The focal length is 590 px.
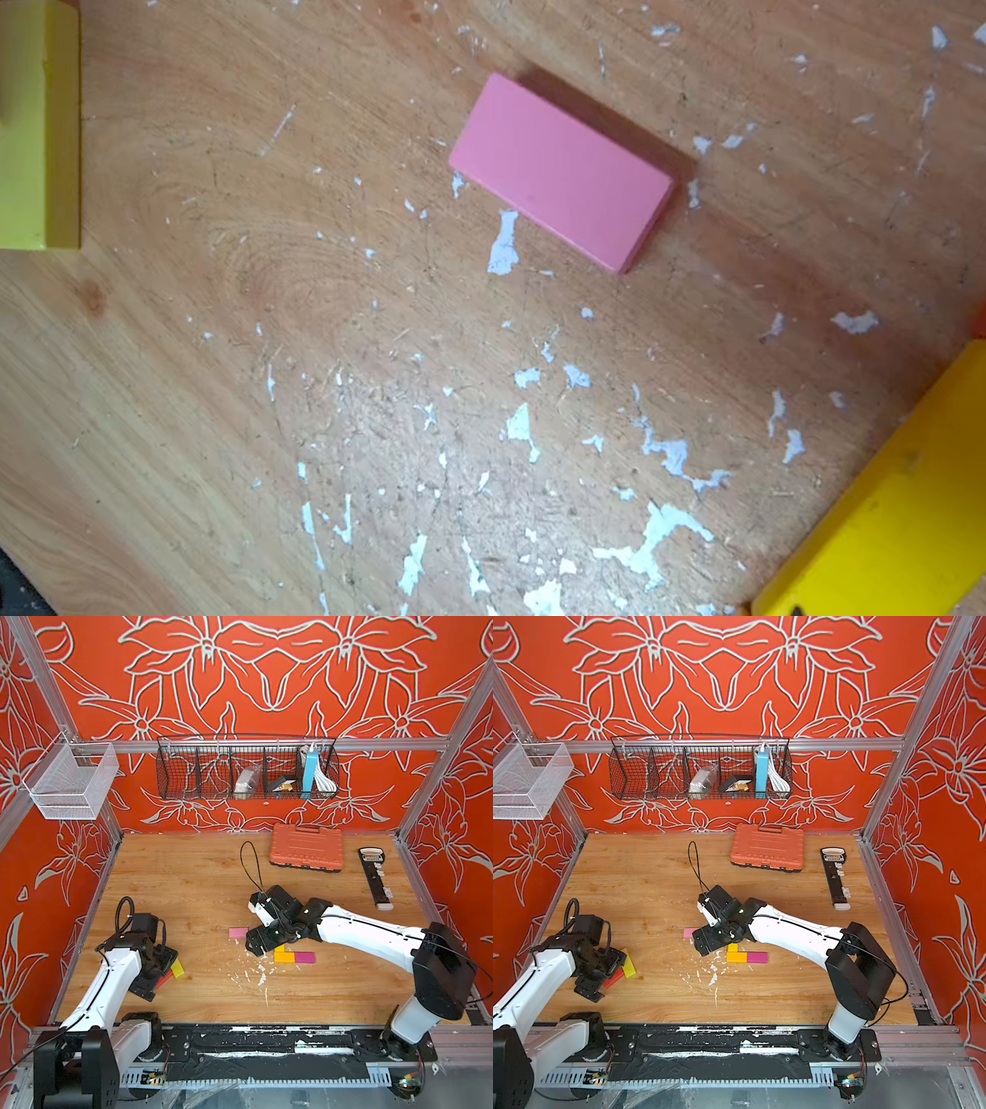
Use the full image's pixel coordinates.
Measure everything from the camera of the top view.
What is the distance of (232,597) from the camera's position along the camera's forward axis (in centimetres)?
22.4

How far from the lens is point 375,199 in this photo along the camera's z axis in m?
0.202

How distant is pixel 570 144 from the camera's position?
6.44 inches

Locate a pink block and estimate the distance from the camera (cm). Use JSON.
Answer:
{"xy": [560, 173], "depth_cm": 16.5}

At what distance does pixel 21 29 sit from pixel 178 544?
193 mm

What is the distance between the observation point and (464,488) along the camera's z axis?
0.630 feet

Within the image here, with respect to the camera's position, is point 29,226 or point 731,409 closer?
point 731,409

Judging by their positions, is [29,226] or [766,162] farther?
[29,226]

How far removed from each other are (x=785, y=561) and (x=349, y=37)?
205 mm

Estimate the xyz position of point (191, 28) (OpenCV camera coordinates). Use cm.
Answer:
(-11.2, -9.7, 22.8)

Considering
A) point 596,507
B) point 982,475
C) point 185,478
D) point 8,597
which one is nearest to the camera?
point 982,475

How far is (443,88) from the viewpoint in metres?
0.193

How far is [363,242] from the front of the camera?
20.3 centimetres

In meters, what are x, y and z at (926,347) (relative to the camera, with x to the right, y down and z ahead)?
(0.115, 0.010, 0.148)

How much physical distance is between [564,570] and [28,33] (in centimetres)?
27.0

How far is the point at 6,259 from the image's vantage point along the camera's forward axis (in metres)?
0.262

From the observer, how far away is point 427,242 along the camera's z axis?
196 millimetres

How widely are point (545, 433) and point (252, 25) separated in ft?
0.558
